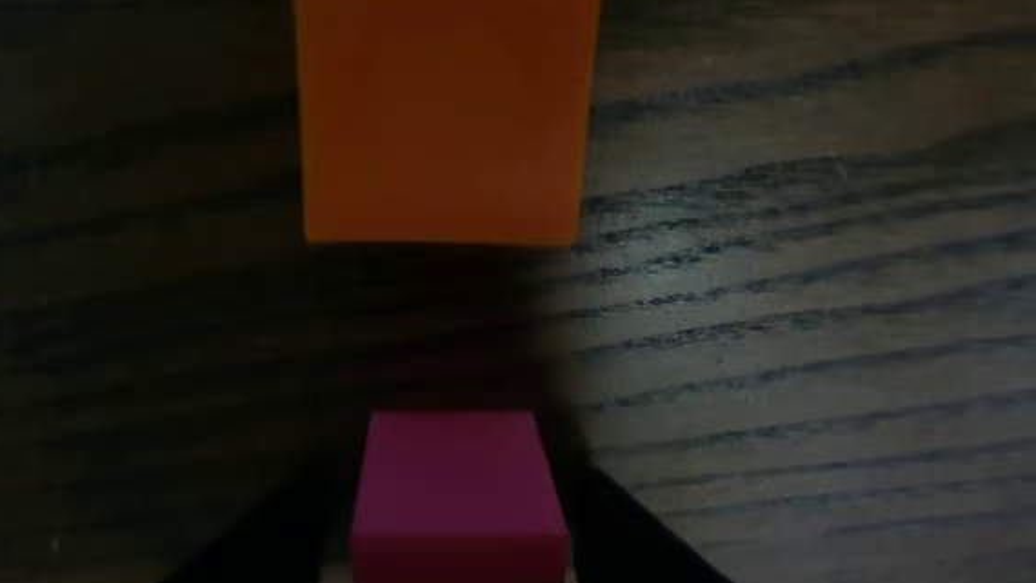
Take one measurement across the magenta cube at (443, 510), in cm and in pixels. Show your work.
True size ≈ 2.5 cm
Edges: (355, 510), (560, 510)
Size in pixels = 560 - 355 = 205 px
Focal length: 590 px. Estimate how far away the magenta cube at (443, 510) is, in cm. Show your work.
Depth = focal length × true size / size in pixels = 590 × 2.5 / 205 = 7.2 cm
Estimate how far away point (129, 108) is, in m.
0.076
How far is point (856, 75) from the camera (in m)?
0.077
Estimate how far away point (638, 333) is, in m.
0.089
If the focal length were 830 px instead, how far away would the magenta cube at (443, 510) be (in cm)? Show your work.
Depth = focal length × true size / size in pixels = 830 × 2.5 / 205 = 10.1 cm
